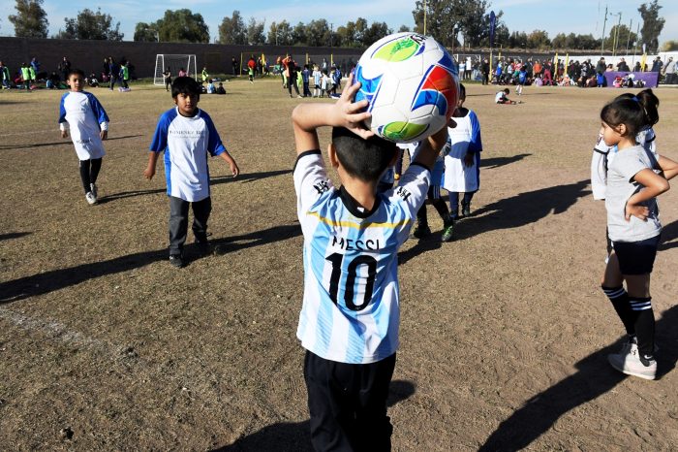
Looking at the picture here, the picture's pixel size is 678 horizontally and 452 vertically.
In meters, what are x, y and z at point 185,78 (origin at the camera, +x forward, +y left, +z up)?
(6.00, 1.72, 1.65)

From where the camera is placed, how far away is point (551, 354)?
4312mm

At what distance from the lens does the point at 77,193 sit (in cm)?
929

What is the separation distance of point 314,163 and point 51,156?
40.3 feet

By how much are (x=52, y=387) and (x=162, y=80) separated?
45061mm

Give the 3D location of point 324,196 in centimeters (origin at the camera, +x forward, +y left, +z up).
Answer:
(218, 6, 12)

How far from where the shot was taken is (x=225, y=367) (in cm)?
408

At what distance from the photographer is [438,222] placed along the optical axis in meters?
7.82

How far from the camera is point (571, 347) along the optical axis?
4.43 metres

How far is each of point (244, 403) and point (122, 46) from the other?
5572cm

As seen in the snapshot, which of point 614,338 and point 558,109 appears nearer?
point 614,338

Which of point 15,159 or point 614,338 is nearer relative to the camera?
point 614,338

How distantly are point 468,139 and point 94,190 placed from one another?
5.92 meters

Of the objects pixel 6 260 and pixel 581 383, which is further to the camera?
pixel 6 260

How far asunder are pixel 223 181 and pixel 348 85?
8.69 meters

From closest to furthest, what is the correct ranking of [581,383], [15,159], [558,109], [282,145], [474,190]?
[581,383]
[474,190]
[15,159]
[282,145]
[558,109]

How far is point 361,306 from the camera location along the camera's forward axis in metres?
2.29

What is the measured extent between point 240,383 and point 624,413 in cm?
264

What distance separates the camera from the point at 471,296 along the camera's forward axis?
538cm

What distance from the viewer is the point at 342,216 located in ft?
7.10

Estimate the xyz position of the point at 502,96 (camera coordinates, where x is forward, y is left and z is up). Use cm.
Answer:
(2672, -815, 645)

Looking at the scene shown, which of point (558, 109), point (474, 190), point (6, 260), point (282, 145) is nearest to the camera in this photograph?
point (6, 260)

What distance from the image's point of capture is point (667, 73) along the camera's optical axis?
4412 cm
